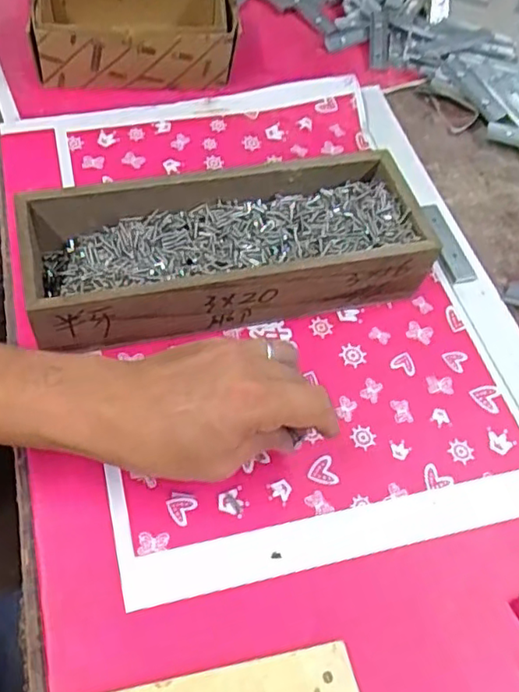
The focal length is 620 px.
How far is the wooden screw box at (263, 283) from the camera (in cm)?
45.3
